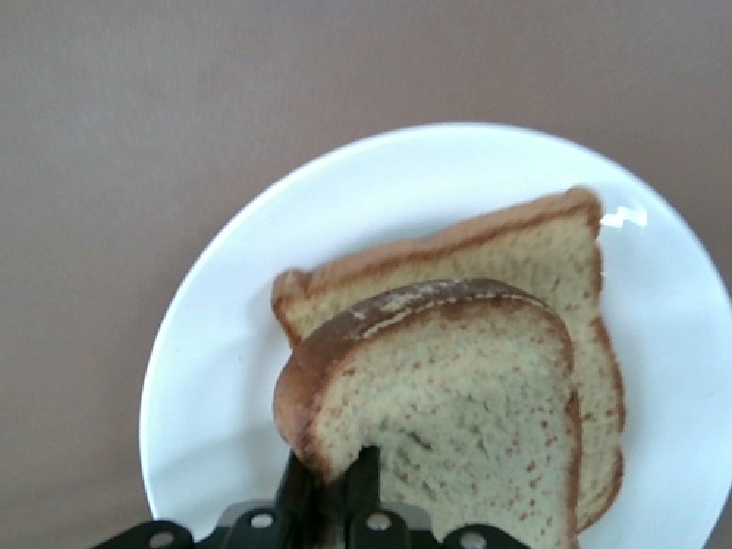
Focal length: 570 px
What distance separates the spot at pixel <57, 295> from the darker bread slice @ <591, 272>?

8.0 inches.

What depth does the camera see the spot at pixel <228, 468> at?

7.9 inches.

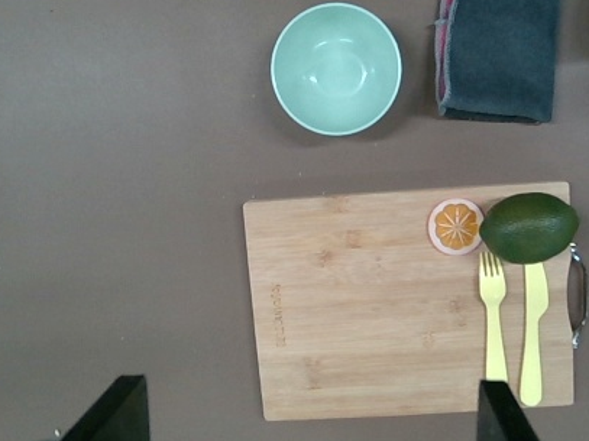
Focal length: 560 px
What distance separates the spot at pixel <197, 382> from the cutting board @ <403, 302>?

9.6 inches.

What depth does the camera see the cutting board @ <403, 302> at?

22.6 inches.

